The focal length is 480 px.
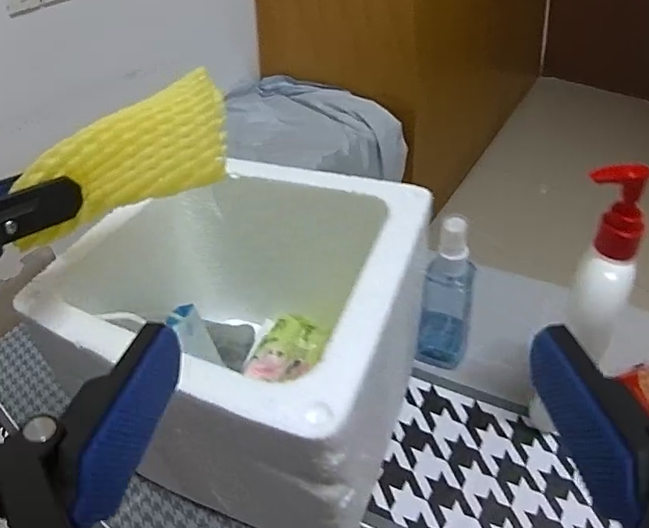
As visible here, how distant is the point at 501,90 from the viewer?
88.93 inches

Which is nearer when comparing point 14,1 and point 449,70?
point 14,1

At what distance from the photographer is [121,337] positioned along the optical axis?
0.631ft

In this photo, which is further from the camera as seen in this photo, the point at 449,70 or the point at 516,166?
the point at 516,166

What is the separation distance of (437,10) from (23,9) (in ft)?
3.766

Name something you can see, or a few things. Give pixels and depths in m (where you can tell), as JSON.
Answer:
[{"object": "yellow foam net sleeve", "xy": [136, 150]}, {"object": "white pump bottle", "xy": [606, 281], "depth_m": 0.234}, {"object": "blue spray bottle", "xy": [444, 298], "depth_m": 0.335}, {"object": "white foam box", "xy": [370, 330], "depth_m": 0.193}]

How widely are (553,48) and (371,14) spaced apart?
2614 mm

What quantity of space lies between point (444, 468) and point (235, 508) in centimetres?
14.1

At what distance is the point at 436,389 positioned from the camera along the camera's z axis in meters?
0.355

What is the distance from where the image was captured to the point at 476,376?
0.360 metres

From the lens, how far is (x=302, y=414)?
164 mm

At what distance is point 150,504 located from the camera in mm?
286

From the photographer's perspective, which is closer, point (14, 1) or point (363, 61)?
point (14, 1)

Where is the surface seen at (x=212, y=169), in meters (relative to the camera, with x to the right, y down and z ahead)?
(-0.045, -0.036, 0.184)

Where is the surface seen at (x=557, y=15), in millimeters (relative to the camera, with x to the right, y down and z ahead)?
(1738, -1811, 2901)

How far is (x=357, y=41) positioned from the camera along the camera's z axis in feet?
4.286

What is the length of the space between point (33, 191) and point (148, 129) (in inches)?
2.21

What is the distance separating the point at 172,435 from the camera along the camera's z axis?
0.683 ft
